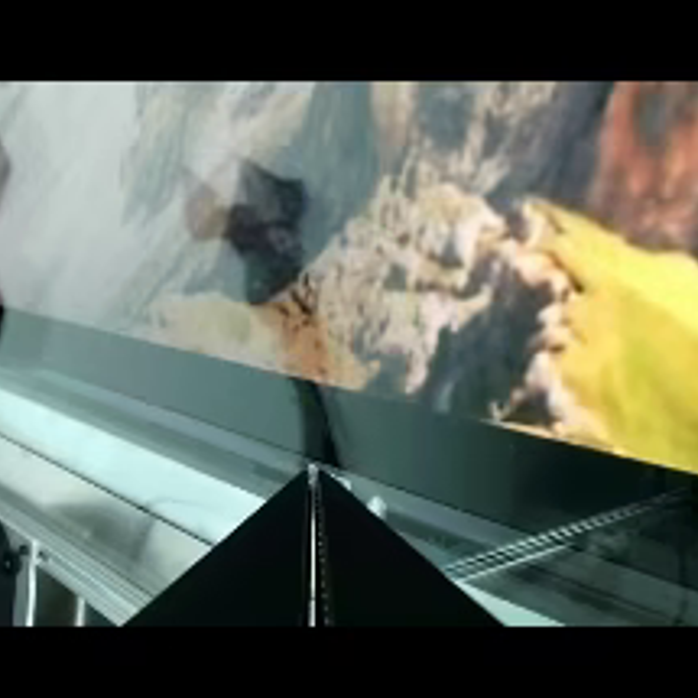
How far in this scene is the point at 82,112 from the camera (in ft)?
1.962

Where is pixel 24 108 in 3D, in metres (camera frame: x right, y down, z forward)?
(-0.292, -0.216, 0.670)

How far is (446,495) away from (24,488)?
394mm

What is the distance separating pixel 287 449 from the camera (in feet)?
1.400

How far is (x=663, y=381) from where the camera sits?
28.5 cm

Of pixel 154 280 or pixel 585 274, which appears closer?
pixel 585 274

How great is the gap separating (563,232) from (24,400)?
453 millimetres

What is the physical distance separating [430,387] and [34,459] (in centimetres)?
37.5

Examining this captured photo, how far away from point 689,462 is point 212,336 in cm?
29.4

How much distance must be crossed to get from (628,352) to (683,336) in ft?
0.066

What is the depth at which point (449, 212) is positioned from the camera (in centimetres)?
35.6

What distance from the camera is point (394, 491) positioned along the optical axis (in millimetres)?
373

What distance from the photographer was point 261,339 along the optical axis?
0.441 metres

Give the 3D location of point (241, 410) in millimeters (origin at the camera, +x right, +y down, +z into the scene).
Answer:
(-66, 38, 456)

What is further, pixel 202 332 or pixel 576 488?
pixel 202 332

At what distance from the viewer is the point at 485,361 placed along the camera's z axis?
336mm

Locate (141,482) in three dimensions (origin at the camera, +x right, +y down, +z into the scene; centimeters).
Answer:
(-14.1, 9.0, 49.3)

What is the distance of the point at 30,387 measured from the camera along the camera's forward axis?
603 millimetres

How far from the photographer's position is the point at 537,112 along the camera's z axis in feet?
1.082

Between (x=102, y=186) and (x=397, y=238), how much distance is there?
0.990ft

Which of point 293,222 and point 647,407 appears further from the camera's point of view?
point 293,222
